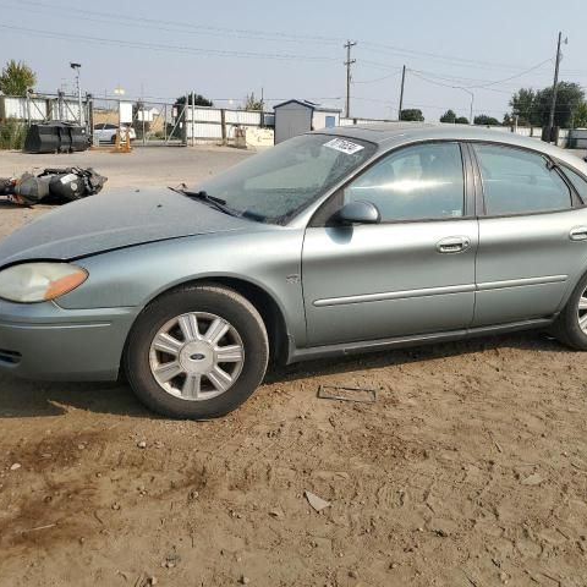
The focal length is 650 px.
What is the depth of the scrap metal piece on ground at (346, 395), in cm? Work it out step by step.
Edges: (316, 392), (376, 396)
Real span ≈ 35.4 cm
Span in pixels = sqrt((376 - 316)^2 + (396 - 392)^2) = 60 px
Depth = focal length * real span / span in pixels = 650 * 35.4 / 60 = 383.5 cm
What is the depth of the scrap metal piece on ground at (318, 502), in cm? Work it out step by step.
Edges: (304, 492), (329, 506)
Real span ≈ 12.3 cm
Span in pixels = sqrt((329 - 304)^2 + (506 - 492)^2) = 29 px
Depth = focal length * real span / span in pixels = 650 * 12.3 / 29 = 275.7 cm
